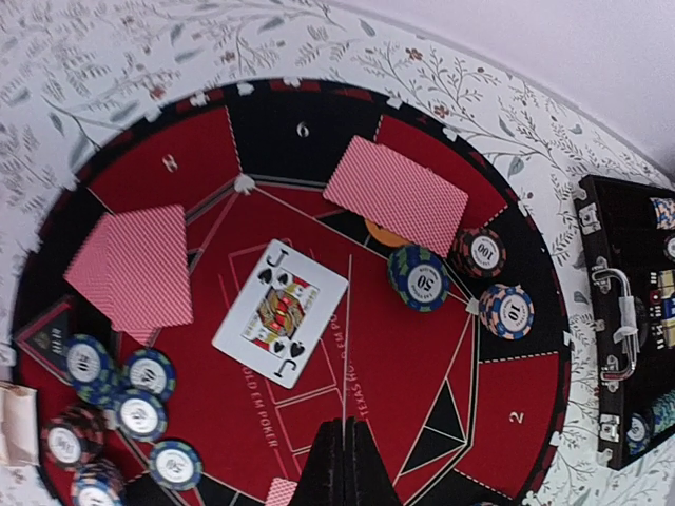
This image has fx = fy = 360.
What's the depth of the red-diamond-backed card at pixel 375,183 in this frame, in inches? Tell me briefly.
In this image, the depth of the red-diamond-backed card at pixel 375,183 is roughly 10.9 inches.
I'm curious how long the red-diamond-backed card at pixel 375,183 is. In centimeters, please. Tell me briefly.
Measured along its longest side, the red-diamond-backed card at pixel 375,183 is about 10.7 centimeters.
